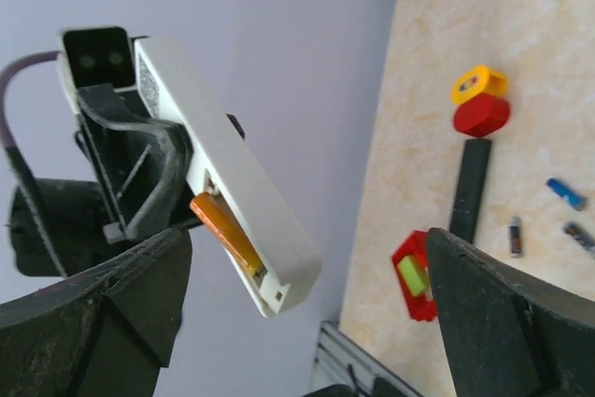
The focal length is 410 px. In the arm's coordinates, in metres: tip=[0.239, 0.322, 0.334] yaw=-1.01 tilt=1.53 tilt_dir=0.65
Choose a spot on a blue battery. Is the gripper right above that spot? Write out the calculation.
Blue battery: pixel (562, 190)
Going straight down, the gripper lands at: (305, 236)
Error right in the picture ~ -0.074 m (measured parallel to the ground, though from here the point appears right of the landing spot)
Error up in the picture ~ 0.147 m
Picture right, in the arm's axes = (cos(yaw), sin(yaw)) = (cos(-1.01), sin(-1.01)) = (0.532, -0.847)
Picture up, in the arm's axes = (-sin(yaw), cos(yaw)) = (0.847, 0.532)
Move = error right * picture right + error up * picture up = -0.074 * (0.532, -0.847) + 0.147 * (0.847, 0.532) = (0.085, 0.141) m
Goal = tip + move = (0.239, 0.322) + (0.085, 0.141) = (0.324, 0.463) m
Distance to move = sqrt(0.085**2 + 0.141**2) = 0.165 m
Lined up (within 0.02 m)? 0.165 >= 0.02, so no
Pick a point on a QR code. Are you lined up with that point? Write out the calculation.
QR code: pixel (149, 90)
Going straight down, the gripper lands at: (305, 236)
Error right in the picture ~ -0.045 m
Error up in the picture ~ 0.088 m
Picture right, in the arm's axes = (cos(yaw), sin(yaw)) = (cos(-1.01), sin(-1.01)) = (0.532, -0.847)
Picture up, in the arm's axes = (-sin(yaw), cos(yaw)) = (0.847, 0.532)
Move = error right * picture right + error up * picture up = -0.045 * (0.532, -0.847) + 0.088 * (0.847, 0.532) = (0.051, 0.085) m
Goal = tip + move = (0.239, 0.322) + (0.051, 0.085) = (0.290, 0.407) m
Distance to move = sqrt(0.051**2 + 0.085**2) = 0.099 m
Lined up (within 0.02 m)? 0.099 >= 0.02, so no
